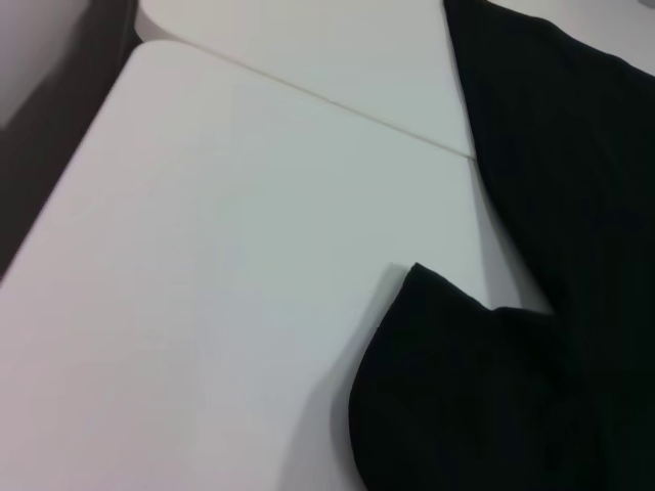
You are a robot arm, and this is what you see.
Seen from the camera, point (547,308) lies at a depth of 350 mm.
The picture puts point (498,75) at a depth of 517 mm.
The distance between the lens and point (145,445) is 215 mm.
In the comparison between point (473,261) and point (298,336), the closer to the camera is point (298,336).
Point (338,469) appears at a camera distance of 238 mm.
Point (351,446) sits 247 mm from the camera.
